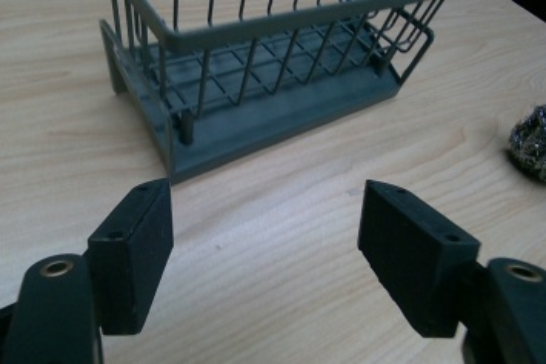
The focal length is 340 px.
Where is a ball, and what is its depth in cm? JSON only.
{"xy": [537, 142], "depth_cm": 26.1}
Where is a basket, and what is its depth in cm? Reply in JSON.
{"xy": [263, 79], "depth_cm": 24.0}
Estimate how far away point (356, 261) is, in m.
0.206
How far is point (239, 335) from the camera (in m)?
0.172
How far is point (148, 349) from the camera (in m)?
0.161
